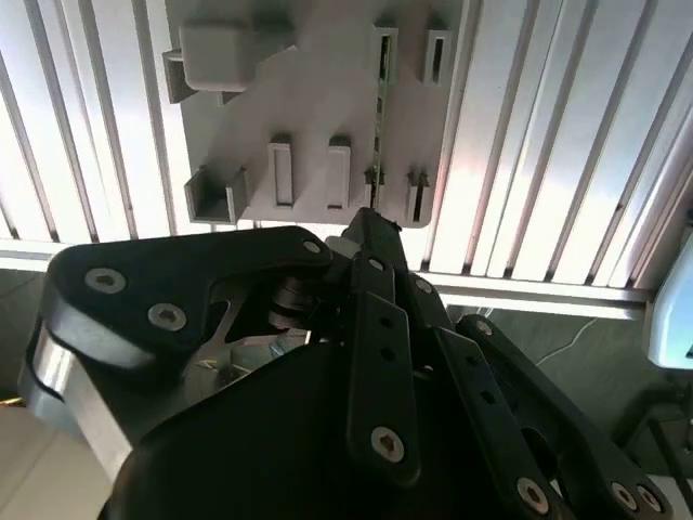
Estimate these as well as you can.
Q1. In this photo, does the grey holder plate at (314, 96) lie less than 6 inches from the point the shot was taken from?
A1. No

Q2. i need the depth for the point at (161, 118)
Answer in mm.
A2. 348 millimeters

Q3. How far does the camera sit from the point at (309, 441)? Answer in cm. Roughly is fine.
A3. 7 centimeters

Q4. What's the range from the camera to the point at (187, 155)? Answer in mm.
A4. 360 millimeters

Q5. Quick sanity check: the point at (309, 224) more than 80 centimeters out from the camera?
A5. No

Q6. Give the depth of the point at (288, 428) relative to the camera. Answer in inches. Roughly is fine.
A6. 3 inches

